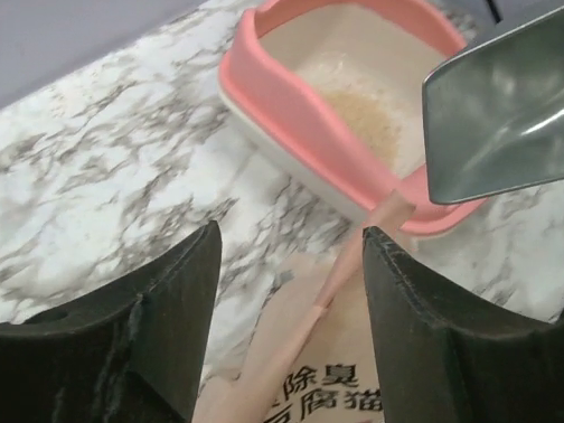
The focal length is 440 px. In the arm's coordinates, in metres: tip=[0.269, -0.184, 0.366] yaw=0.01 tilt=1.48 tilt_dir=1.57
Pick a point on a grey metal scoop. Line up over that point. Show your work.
Grey metal scoop: at (554, 95)
Where the gripper would land: (280, 399)
Error right in the image: about 0.114 m
Error up in the image: about 0.070 m
Image right, in the arm's axes = (cos(yaw), sin(yaw)) = (cos(0.01), sin(0.01)) = (1.000, 0.010)
Image up, in the arm's axes = (-sin(yaw), cos(yaw)) = (-0.010, 1.000)
Move = error right * image right + error up * image up = 0.114 * (1.000, 0.010) + 0.070 * (-0.010, 1.000) = (0.113, 0.071) m
New position = tip + move = (0.269, -0.184) + (0.113, 0.071) = (0.382, -0.113) m
Distance to move = sqrt(0.113^2 + 0.071^2) = 0.133 m
Lined up before moving (within 0.02 m)? 0.133 >= 0.02, so no
